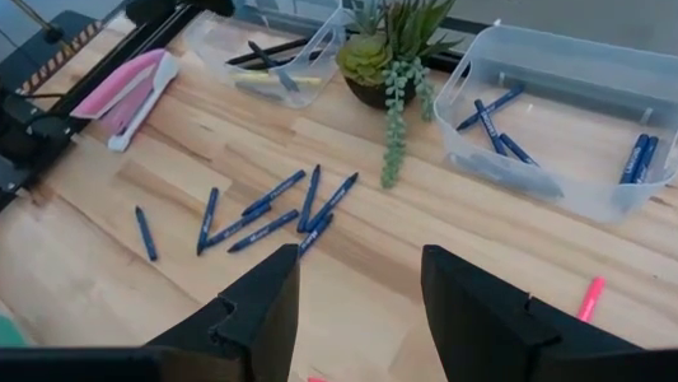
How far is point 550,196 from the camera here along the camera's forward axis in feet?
1.301

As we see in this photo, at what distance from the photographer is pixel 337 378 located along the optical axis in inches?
14.25

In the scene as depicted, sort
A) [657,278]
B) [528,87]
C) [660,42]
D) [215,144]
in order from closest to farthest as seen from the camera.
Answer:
1. [657,278]
2. [528,87]
3. [215,144]
4. [660,42]

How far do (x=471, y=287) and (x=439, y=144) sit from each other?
0.404 m

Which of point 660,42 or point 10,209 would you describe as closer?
point 10,209

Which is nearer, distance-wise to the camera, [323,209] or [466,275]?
[466,275]

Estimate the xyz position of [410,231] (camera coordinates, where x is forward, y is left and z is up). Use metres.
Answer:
(0.422, -0.071, -0.041)

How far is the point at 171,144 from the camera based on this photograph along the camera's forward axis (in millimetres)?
567

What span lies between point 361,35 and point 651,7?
5.954 ft

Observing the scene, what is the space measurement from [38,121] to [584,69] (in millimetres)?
720

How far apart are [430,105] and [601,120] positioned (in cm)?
17.6

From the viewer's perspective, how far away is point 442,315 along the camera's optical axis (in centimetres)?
9.3

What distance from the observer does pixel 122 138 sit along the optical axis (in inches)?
22.85

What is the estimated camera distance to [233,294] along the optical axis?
7.5 centimetres

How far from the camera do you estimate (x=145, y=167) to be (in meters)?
0.556

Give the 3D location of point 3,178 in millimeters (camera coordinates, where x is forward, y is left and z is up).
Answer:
(570, 480, 17)

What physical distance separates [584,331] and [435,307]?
1.43 inches

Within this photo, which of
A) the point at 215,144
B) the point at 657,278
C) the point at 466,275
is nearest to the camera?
the point at 466,275

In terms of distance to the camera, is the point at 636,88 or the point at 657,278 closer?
the point at 657,278

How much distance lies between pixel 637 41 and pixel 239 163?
1.773m

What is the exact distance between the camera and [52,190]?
575 millimetres

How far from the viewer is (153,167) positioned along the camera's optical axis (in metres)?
0.553

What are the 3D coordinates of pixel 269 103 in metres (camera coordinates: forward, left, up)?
(0.566, 0.097, 0.120)
